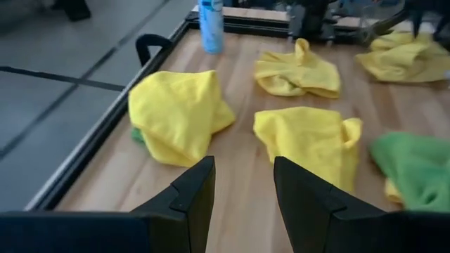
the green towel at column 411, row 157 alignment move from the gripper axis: right by 26.2 cm; down by 9.7 cm
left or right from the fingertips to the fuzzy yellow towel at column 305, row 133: right
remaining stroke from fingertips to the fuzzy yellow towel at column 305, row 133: 23.0 cm
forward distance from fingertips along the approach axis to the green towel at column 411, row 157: 20.2 cm
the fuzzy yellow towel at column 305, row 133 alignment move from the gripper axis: right by 11.0 cm; down by 7.2 cm
